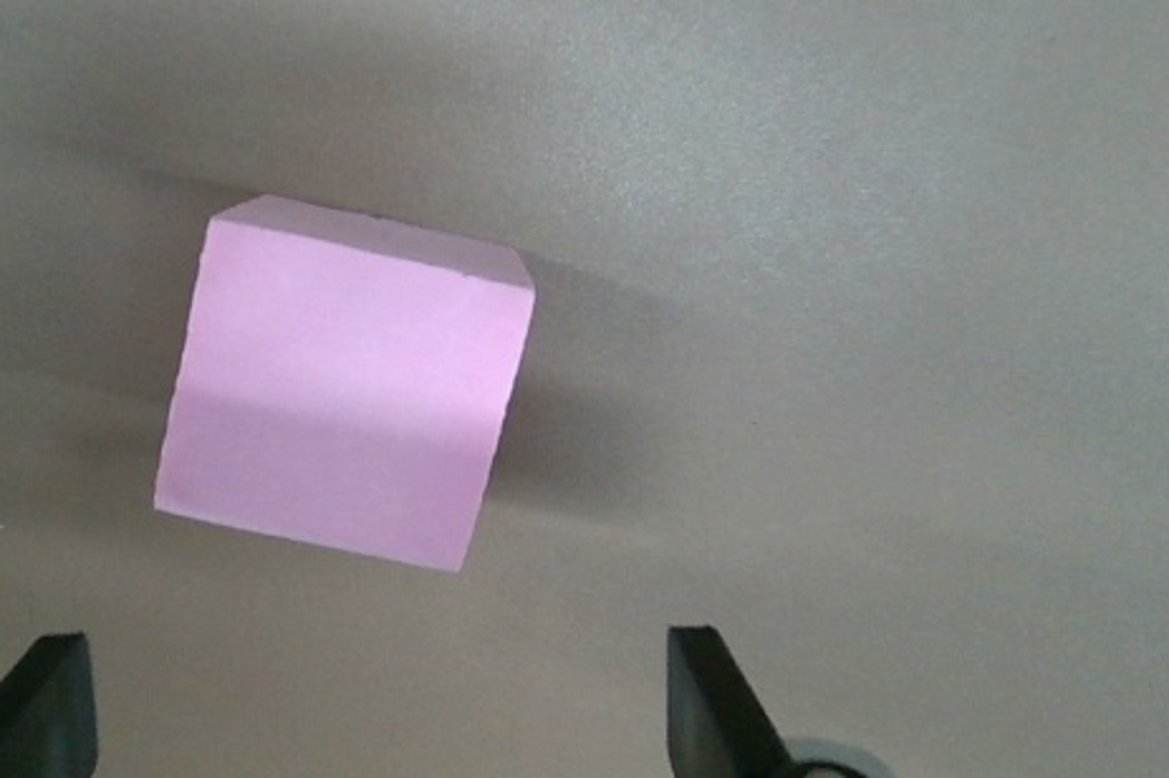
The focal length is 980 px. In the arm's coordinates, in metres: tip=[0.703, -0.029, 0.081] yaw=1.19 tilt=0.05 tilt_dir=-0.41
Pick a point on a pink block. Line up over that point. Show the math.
Pink block: at (354, 344)
Going straight down, the gripper lands at: (392, 563)
Offset right in the picture: about -0.007 m
Offset up in the picture: about 0.045 m
Picture right, in the arm's axes = (cos(yaw), sin(yaw)) = (cos(1.19), sin(1.19)) = (0.372, 0.928)
Picture up, in the arm's axes = (-sin(yaw), cos(yaw)) = (-0.928, 0.372)
Move = offset right * picture right + offset up * picture up = -0.007 * (0.372, 0.928) + 0.045 * (-0.928, 0.372) = (-0.044, 0.010) m
Goal = tip + move = (0.703, -0.029) + (-0.044, 0.010) = (0.659, -0.019) m
Length of the move = sqrt((-0.044)^2 + 0.010^2) = 0.045 m
Lined up before moving (within 0.02 m)? 0.045 >= 0.02, so no
